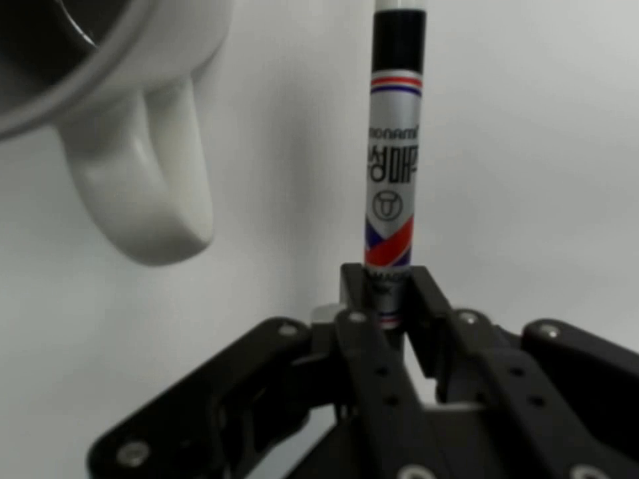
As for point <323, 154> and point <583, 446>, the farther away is point <323, 154>.
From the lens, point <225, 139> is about 19.7 centimetres away.
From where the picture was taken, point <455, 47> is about 19.2 centimetres away.
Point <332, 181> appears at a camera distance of 20.5 centimetres.
